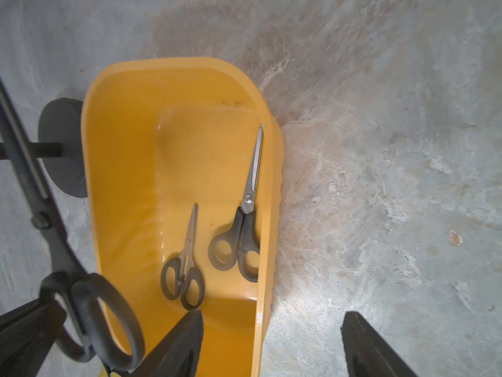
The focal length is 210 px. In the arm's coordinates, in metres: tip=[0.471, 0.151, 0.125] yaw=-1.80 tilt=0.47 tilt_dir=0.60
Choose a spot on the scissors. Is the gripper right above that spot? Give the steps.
Scissors: at (240, 237)
Spot straight below the gripper: (313, 241)
Offset right in the picture ~ -0.075 m
Offset up in the picture ~ -0.005 m
Picture right, in the arm's axes = (cos(yaw), sin(yaw)) = (cos(-1.80), sin(-1.80)) = (-0.227, -0.974)
Picture up, in the arm's axes = (-sin(yaw), cos(yaw)) = (0.974, -0.227)
Move = offset right * picture right + offset up * picture up = -0.075 * (-0.227, -0.974) + (-0.005) * (0.974, -0.227) = (0.012, 0.074) m
New position = tip + move = (0.471, 0.151) + (0.012, 0.074) = (0.483, 0.225) m
Length of the move = sqrt(0.012**2 + 0.074**2) = 0.075 m
Lined up (within 0.02 m)? 0.075 >= 0.02, so no
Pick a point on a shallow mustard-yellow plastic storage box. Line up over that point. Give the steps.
Shallow mustard-yellow plastic storage box: at (175, 114)
Spot straight below the gripper: (313, 241)
Offset right in the picture ~ -0.143 m
Offset up in the picture ~ 0.109 m
Picture right, in the arm's axes = (cos(yaw), sin(yaw)) = (cos(-1.80), sin(-1.80)) = (-0.227, -0.974)
Picture up, in the arm's axes = (-sin(yaw), cos(yaw)) = (0.974, -0.227)
Move = offset right * picture right + offset up * picture up = -0.143 * (-0.227, -0.974) + 0.109 * (0.974, -0.227) = (0.139, 0.115) m
New position = tip + move = (0.471, 0.151) + (0.139, 0.115) = (0.610, 0.266) m
Length of the move = sqrt(0.139**2 + 0.115**2) = 0.180 m
Lined up before the move (within 0.02 m)? 0.180 >= 0.02, so no
